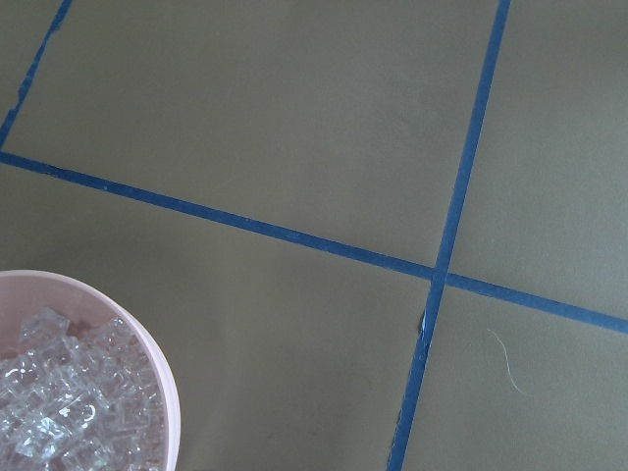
The point at column 586, row 444 further away than the point at column 161, row 55? Write 1 for yes and 0 for no.
0
Could you estimate how far the point at column 403, row 302 is from the camera? (in millimetres) Use a full sentence.
The camera is separated from the point at column 403, row 302 by 353 mm.
Depth-wise, the point at column 196, row 89 or the point at column 34, row 436: which comes first? Use a full sentence.
Between the point at column 34, row 436 and the point at column 196, row 89, the nearer to the camera turns out to be the point at column 34, row 436.
Checking: how far is the point at column 45, row 235 from my camera right now? (in millimetres) Use a full sentence.
Measured from the camera, the point at column 45, row 235 is 383 mm away.
